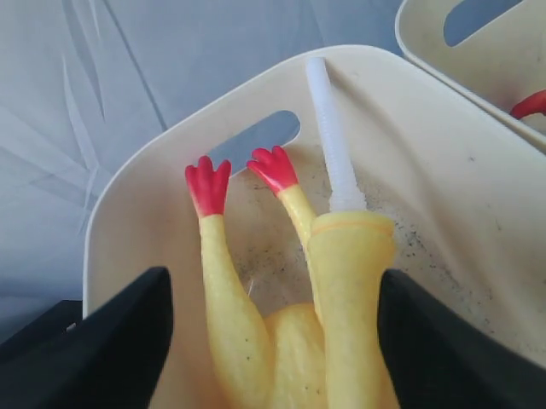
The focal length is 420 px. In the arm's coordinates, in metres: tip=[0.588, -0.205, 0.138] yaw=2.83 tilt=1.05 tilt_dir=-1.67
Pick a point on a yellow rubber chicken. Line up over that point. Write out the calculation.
Yellow rubber chicken: pixel (275, 361)
Where the gripper would land: (329, 357)
Gap right in the picture ≈ -0.032 m
Gap up in the picture ≈ 0.007 m
Picture right, in the arm's axes = (cos(yaw), sin(yaw)) = (cos(2.83), sin(2.83)) = (-0.952, 0.307)
Picture up, in the arm's axes = (-sin(yaw), cos(yaw)) = (-0.307, -0.952)
Move = gap right × picture right + gap up × picture up = -0.032 × (-0.952, 0.307) + 0.007 × (-0.307, -0.952) = (0.028, -0.016) m
New position = tip + move = (0.588, -0.205) + (0.028, -0.016) = (0.616, -0.221) m
Distance to move = √(0.028² + (-0.016)²) = 0.032 m
Lined up to begin with (within 0.02 m)? 0.032 ≥ 0.02, so no
